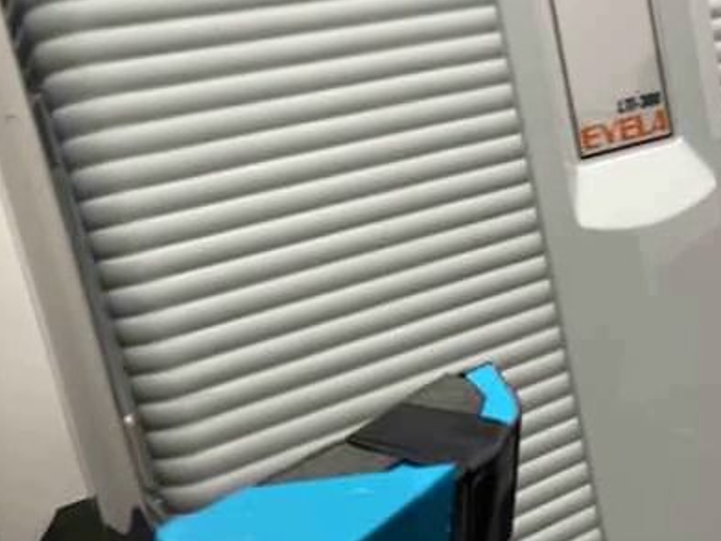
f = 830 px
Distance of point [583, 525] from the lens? 252 millimeters
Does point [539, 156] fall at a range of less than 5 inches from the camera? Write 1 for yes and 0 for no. 0
